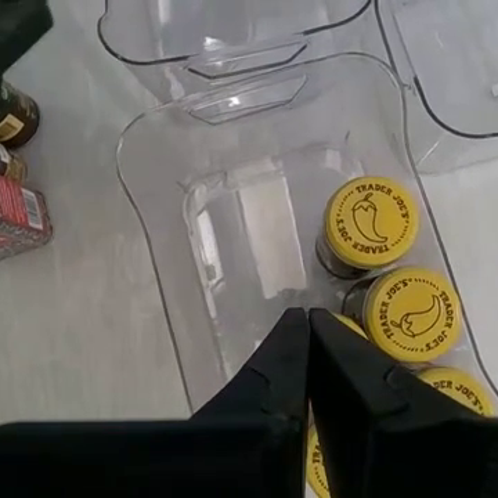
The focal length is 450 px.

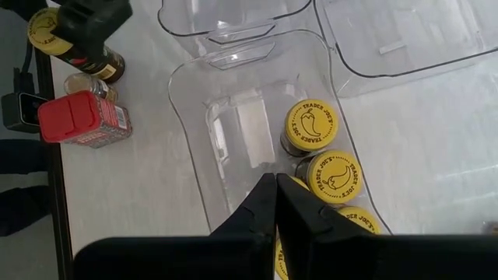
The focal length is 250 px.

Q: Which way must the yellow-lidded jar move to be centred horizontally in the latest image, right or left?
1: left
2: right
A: 1
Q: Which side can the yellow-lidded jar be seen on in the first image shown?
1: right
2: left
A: 1
